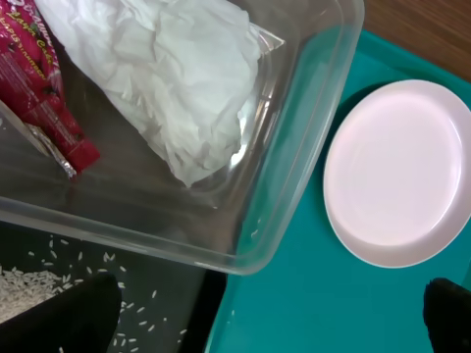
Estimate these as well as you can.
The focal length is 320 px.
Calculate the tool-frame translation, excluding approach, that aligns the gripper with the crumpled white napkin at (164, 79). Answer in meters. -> left 0.075; up 0.036
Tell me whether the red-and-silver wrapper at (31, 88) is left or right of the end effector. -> left
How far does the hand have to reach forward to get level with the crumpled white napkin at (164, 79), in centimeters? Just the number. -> 15.4
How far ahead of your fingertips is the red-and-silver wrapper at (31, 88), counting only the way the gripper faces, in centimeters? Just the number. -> 13.4
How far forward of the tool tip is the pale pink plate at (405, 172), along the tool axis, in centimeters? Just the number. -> 23.2
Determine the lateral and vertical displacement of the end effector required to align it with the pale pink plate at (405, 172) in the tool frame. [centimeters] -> right 13.8; down 7.0
